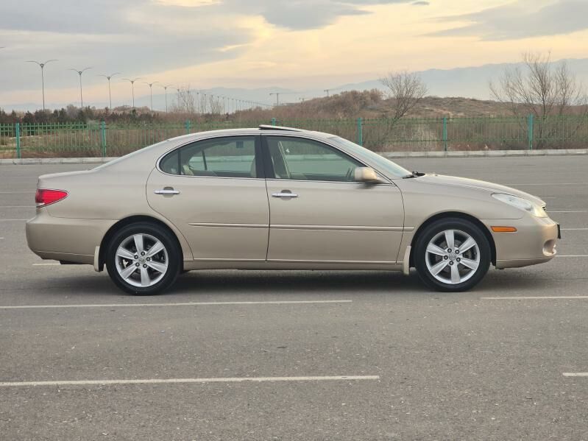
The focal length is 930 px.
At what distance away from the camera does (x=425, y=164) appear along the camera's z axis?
104ft

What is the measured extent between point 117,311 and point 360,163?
8.58 feet

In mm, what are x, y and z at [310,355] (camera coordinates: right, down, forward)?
(115, 916, 6324)

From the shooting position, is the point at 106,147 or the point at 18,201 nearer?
the point at 18,201

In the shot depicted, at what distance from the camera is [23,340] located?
22.7ft

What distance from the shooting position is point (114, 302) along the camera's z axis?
8461mm

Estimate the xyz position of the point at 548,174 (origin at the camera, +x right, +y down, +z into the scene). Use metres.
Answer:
(6.91, -1.26, 25.22)

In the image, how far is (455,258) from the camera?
8555 millimetres

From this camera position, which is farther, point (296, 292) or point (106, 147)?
point (106, 147)

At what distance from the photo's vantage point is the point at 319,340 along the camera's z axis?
22.2ft

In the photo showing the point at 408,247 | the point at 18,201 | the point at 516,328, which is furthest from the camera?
the point at 18,201

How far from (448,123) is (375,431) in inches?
1427

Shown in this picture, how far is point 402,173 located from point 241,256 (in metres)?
1.75

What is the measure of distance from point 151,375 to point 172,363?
0.31 meters

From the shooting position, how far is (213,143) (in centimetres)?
893

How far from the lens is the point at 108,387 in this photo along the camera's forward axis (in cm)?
559

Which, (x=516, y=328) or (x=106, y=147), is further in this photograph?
(x=106, y=147)

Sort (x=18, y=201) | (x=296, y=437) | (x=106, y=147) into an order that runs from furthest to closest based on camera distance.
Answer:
(x=106, y=147) > (x=18, y=201) > (x=296, y=437)

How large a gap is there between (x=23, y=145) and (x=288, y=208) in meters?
34.9

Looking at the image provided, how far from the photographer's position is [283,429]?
15.6 ft

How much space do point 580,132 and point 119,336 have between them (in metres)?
36.0

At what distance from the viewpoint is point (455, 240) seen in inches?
337

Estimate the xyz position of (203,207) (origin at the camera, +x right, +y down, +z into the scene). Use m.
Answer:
(-0.84, -0.12, 8.63)
